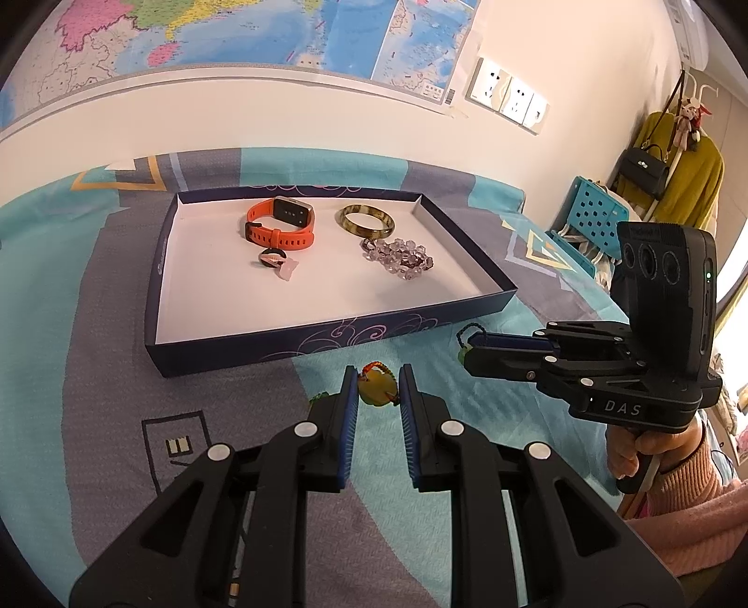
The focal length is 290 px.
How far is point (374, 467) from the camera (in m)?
0.14
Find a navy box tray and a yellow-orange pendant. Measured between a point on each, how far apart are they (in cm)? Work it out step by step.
Navy box tray: pixel (299, 344), depth ≈ 16.5 cm
Yellow-orange pendant: pixel (377, 389), depth ≈ 11.9 cm
Difference across the image ≈ 4.7 cm
Depth difference = 16.5 - 11.9 = 4.6 cm
Total distance = √(difference across the image² + depth difference²) = √(4.7² + 4.6²) = 6.6 cm
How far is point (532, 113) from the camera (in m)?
0.45
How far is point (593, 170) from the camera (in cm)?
71.2
